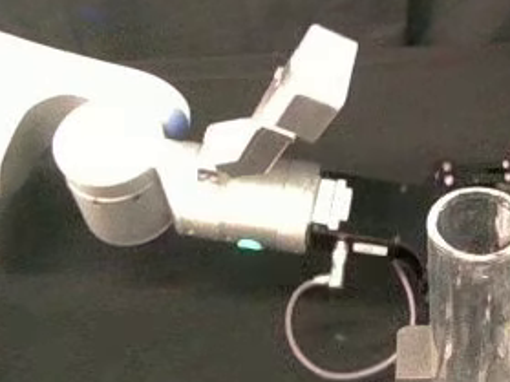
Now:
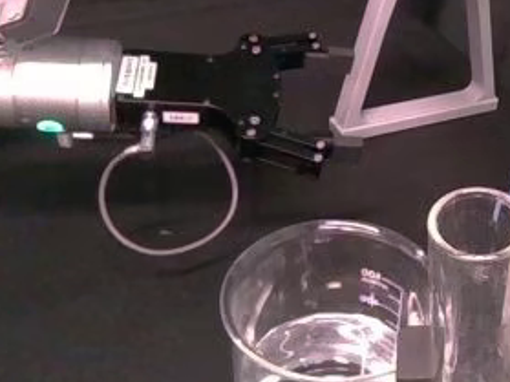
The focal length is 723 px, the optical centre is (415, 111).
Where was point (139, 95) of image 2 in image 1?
[334, 227]
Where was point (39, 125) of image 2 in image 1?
[240, 242]
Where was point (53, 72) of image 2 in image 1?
[258, 198]
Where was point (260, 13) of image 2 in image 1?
[445, 74]
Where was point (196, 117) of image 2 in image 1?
[385, 250]
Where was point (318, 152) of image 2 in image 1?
hidden
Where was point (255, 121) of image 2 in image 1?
hidden
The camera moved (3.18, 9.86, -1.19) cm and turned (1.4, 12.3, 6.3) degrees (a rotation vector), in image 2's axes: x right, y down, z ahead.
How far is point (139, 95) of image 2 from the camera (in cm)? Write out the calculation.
In image 1: (334, 227)
Lens distortion: small
Without the rotation = (334, 227) rotated by (-1.4, -12.3, -6.3) degrees = (185, 269)
Shift in y = 269 − 95 = 174 px
Pixels from centre = 269 − 111 = 158 px
Depth = (focal length × move down − pixels from centre × move ahead) ÷ shift = (723 × 9.86 − 158 × (-1.19)) ÷ 174 = (7128.78 − (-188.02)) ÷ 174 = 7316.8 ÷ 174 = 42.1 cm
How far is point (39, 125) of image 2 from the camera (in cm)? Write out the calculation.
In image 1: (240, 242)
Lens distortion: small
Without the rotation = (240, 242) rotated by (-1.4, -12.3, -6.3) degrees = (81, 300)
Shift in y = 300 − 125 = 175 px
Pixels from centre = 300 − 111 = 189 px
Depth = (focal length × move down − pixels from centre × move ahead) ÷ shift = (723 × 9.86 − 189 × (-1.19)) ÷ 175 = (7128.78 − (-224.91)) ÷ 175 = 7353.69 ÷ 175 = 42.0 cm
